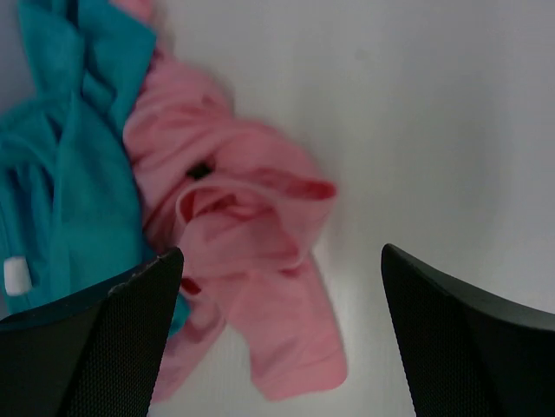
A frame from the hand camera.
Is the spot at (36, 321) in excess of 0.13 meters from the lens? no
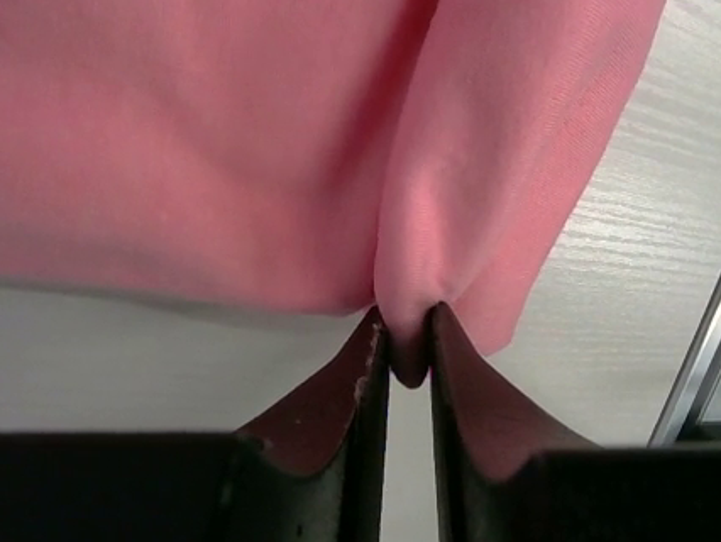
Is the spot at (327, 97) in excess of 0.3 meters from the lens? no
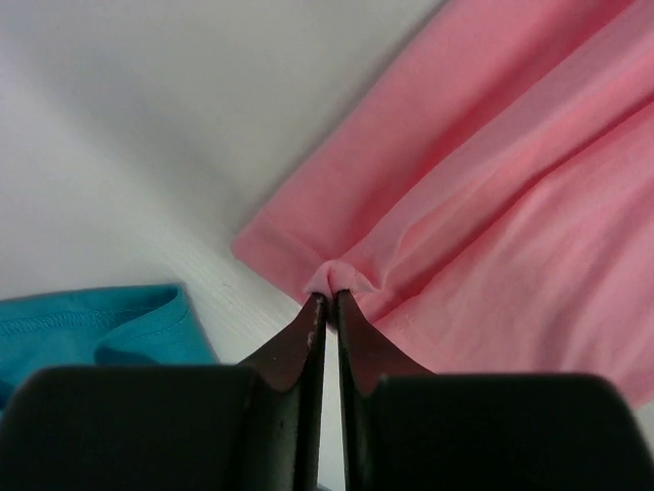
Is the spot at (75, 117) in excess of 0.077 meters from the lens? yes
